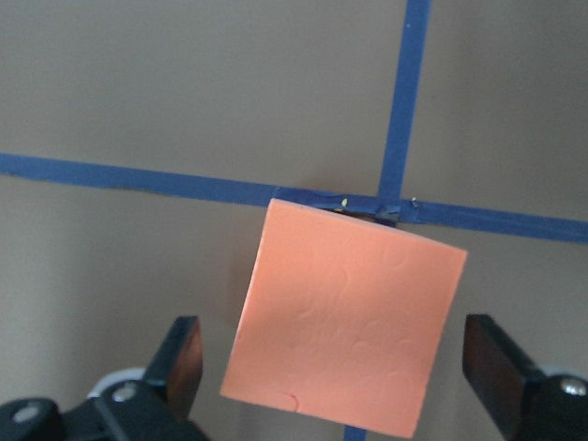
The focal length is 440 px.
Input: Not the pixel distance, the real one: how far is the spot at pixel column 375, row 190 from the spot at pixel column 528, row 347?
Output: About 0.099 m.
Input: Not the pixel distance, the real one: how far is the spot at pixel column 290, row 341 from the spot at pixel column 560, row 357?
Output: About 0.139 m.
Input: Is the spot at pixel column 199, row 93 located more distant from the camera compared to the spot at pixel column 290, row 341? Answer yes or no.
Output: Yes.
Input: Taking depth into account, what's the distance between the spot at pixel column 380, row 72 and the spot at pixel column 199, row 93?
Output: About 0.078 m.
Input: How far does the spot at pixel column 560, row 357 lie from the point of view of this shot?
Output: About 0.195 m.
